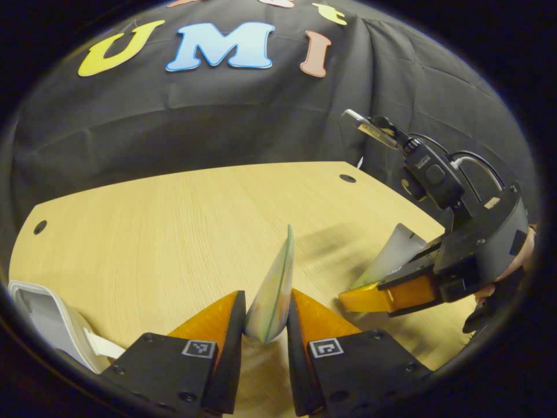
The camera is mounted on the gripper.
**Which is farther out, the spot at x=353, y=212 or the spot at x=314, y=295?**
spot at x=353, y=212

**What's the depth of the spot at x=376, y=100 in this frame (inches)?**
22.0

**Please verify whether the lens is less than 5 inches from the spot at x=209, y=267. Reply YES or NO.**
NO

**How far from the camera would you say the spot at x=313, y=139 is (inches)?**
26.0

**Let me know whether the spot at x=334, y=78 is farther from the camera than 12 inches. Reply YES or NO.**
YES

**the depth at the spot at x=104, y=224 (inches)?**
9.2

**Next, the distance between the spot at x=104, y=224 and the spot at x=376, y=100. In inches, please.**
38.4

